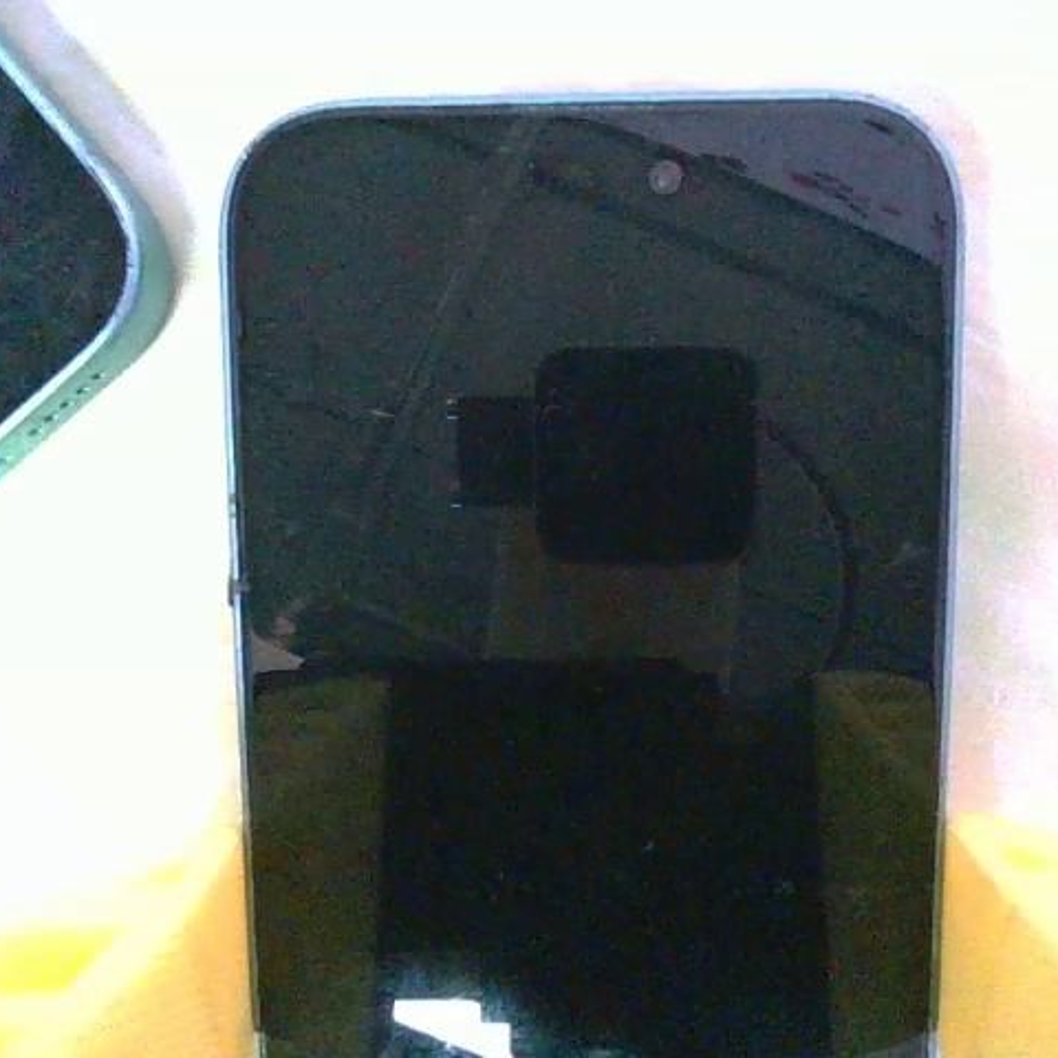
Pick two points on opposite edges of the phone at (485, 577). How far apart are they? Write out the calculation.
Real span: about 7.2 cm
Edges: (236, 577), (946, 577)
Span in pixels = 946 - 236 = 710 px
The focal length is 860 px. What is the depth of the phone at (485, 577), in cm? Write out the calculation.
Distance = focal length * real span / span in pixels = 860 * 7.2 / 710 = 8.7 cm
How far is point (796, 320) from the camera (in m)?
0.084
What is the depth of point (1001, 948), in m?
0.069
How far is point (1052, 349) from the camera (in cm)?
9.3
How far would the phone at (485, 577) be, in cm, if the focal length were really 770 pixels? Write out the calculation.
Distance = focal length * real span / span in pixels = 770 * 7.2 / 710 = 7.8 cm
